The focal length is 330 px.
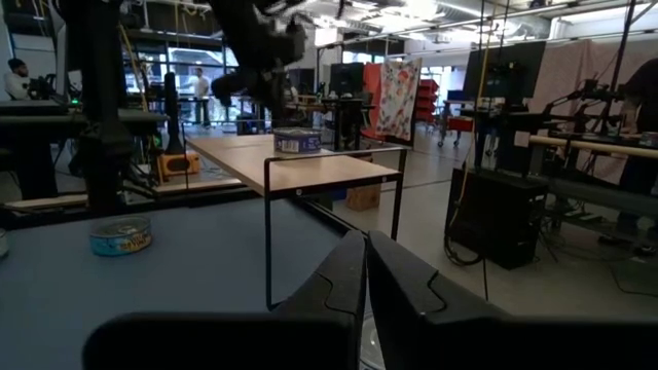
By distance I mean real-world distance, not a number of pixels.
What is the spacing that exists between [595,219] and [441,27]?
3.24 meters

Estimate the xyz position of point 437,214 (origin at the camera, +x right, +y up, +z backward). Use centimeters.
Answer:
(98.5, -24.5, -309.1)

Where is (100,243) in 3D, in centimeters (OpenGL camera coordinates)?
(-34.1, -8.2, -48.9)

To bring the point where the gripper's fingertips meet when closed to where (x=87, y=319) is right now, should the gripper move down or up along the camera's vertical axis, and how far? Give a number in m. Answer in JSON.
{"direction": "down", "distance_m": 0.126}

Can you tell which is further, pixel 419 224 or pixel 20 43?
pixel 20 43

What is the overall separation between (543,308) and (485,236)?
0.61 meters

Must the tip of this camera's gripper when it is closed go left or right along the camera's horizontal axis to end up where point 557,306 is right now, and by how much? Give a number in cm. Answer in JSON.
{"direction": "right", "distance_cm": 121.1}

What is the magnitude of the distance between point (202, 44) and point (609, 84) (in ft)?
13.71

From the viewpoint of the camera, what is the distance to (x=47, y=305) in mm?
381

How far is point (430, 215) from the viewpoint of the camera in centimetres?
305.8

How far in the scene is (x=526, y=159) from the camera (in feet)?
8.40

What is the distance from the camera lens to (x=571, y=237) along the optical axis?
267.1 centimetres

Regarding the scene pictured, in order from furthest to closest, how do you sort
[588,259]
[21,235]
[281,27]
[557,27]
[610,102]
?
[557,27] > [610,102] > [588,259] > [21,235] > [281,27]

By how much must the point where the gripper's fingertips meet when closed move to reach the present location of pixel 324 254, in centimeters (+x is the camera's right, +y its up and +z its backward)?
(-2.1, -8.7, -42.3)

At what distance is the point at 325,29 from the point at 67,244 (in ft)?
15.28

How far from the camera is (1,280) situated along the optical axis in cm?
42.6

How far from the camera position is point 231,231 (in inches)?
23.73

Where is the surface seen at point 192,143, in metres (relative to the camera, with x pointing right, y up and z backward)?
(-0.256, 0.082, -0.617)

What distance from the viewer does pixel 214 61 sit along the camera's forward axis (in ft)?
13.76

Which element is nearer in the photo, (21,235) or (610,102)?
(21,235)

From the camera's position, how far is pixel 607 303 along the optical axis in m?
1.83

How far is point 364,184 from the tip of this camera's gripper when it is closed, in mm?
312

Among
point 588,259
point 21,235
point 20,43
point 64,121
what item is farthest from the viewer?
point 20,43

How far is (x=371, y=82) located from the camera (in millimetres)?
5090

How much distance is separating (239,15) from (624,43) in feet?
10.34

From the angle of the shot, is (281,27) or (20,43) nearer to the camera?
(281,27)

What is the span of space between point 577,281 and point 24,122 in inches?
106.11
